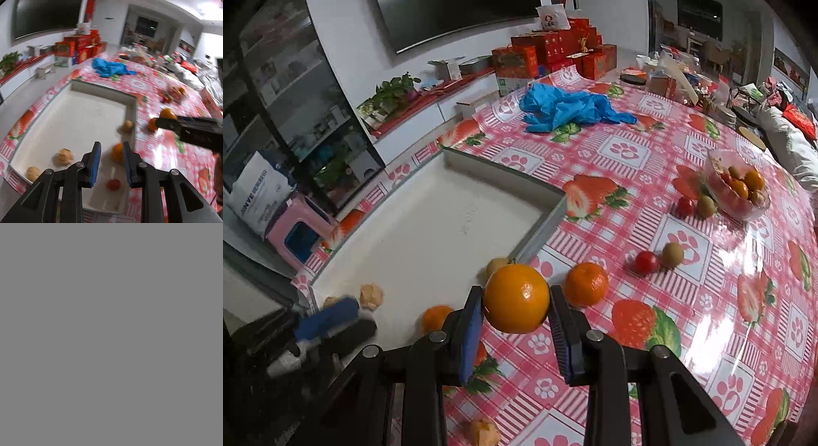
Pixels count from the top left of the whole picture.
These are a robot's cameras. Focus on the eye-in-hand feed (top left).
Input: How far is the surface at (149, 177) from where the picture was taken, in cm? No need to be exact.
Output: 6 cm
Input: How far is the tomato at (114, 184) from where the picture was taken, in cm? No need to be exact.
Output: 14 cm
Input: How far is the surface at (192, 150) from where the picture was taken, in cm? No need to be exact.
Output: 23 cm
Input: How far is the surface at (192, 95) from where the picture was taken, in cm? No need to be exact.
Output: 54 cm
